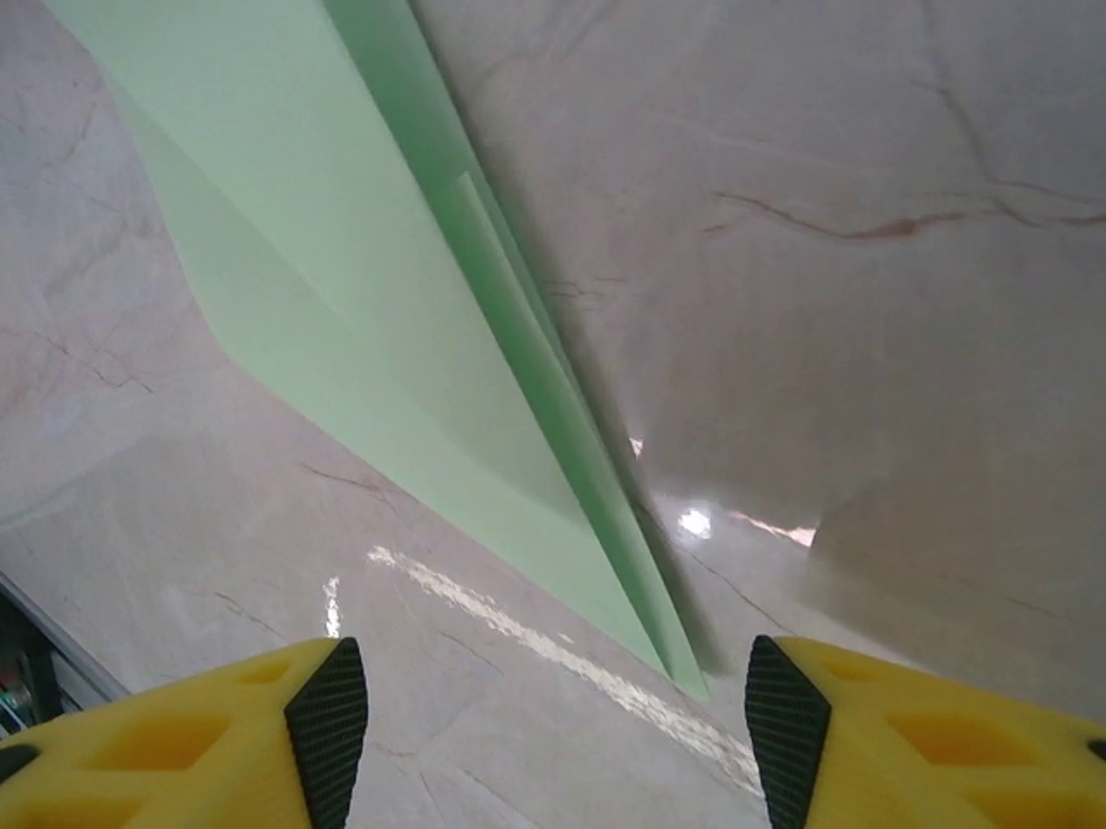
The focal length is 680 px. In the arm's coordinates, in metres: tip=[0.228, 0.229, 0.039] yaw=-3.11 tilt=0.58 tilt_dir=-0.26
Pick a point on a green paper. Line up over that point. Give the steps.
Green paper: pixel (351, 258)
Spot straight below the gripper: (649, 572)
Gap right in the picture ≈ -0.065 m
Gap up in the picture ≈ 0.052 m
Picture right, in the arm's axes = (cos(yaw), sin(yaw)) = (cos(-3.11), sin(-3.11)) = (-1.000, -0.032)
Picture up, in the arm's axes = (-sin(yaw), cos(yaw)) = (0.032, -1.000)
Move = gap right × picture right + gap up × picture up = -0.065 × (-1.000, -0.032) + 0.052 × (0.032, -1.000) = (0.067, -0.050) m
Target = tip + move = (0.228, 0.229) + (0.067, -0.050) = (0.295, 0.179) m
Distance to move = √(0.067² + (-0.050)²) = 0.084 m
Lined up already (within 0.02 m)? 0.084 ≥ 0.02, so no
